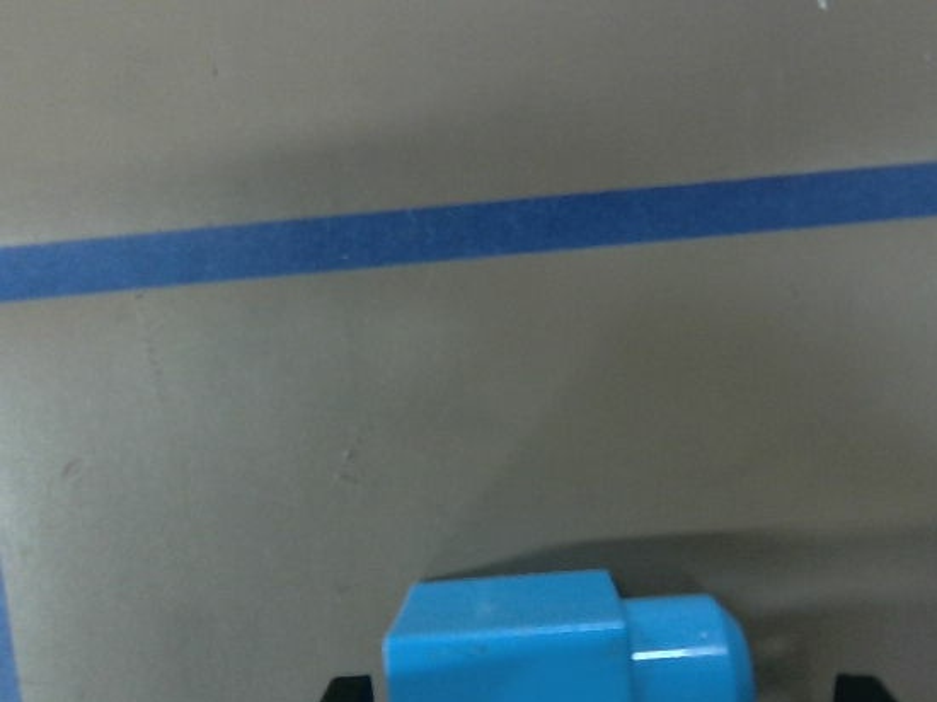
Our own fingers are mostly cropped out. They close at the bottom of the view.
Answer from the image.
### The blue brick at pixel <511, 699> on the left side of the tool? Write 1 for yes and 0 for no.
1

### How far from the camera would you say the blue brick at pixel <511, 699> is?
12.1 cm.

